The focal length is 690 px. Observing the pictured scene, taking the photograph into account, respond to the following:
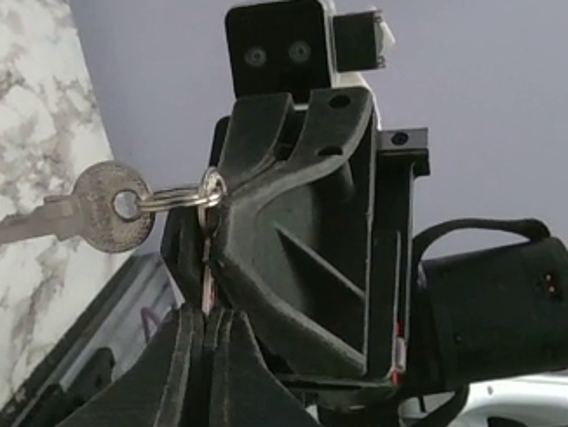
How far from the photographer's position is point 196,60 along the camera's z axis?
72.5 cm

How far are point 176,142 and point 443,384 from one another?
510mm

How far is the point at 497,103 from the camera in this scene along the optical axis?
28.31 inches

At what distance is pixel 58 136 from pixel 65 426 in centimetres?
56.8

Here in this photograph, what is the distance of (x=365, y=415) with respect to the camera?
327 millimetres

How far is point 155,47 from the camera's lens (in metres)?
0.724

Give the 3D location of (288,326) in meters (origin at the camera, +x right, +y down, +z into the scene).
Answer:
(0.001, 0.028, 0.166)

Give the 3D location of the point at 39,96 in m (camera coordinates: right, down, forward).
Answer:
(-0.215, -0.103, 0.591)

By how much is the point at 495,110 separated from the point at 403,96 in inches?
3.75

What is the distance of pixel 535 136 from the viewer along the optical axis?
727 mm

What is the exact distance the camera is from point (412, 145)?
24.2cm

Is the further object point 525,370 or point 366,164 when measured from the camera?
point 525,370

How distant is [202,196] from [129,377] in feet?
0.168

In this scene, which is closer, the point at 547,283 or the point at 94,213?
the point at 94,213

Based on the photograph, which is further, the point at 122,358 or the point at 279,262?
the point at 122,358

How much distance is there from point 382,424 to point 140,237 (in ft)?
0.729

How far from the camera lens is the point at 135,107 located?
29.26 inches

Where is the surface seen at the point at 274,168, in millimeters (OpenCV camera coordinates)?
(-3, -13, 196)

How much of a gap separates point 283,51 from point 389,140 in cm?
5.9

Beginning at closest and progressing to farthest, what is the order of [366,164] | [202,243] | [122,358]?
[202,243]
[366,164]
[122,358]

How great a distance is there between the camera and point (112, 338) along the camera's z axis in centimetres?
63.5

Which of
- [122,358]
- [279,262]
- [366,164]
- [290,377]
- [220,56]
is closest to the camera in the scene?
[279,262]

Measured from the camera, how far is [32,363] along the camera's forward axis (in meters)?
0.495
